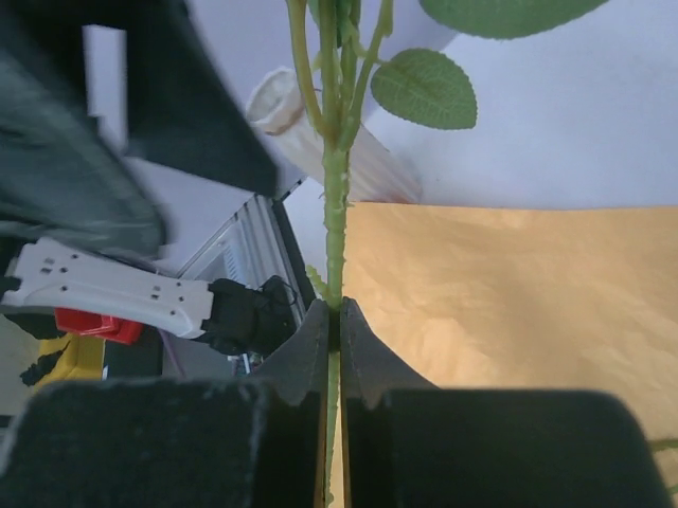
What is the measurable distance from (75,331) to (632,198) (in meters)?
0.932

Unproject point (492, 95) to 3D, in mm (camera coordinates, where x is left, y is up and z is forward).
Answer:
(-196, 212, 532)

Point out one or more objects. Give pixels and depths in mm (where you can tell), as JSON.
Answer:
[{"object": "vase", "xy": [374, 167], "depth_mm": 476}, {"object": "cream flower stem", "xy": [336, 191]}]

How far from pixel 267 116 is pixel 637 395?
399 mm

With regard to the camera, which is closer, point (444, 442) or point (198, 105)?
point (444, 442)

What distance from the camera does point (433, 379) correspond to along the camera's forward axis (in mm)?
441

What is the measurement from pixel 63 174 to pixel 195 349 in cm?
70.3

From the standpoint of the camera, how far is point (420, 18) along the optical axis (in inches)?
25.39

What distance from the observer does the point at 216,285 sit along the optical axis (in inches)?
20.46

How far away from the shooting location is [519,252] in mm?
434

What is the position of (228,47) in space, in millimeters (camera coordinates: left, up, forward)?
(164, 311, 599)

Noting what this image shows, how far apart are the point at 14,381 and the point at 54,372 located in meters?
0.250

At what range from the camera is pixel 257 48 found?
613 mm

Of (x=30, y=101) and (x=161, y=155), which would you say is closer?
(x=30, y=101)

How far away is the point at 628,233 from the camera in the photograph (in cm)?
37.5

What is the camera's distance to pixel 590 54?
0.464m

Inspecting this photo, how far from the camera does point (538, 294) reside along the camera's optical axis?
0.407 meters

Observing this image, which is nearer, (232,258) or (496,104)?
(496,104)
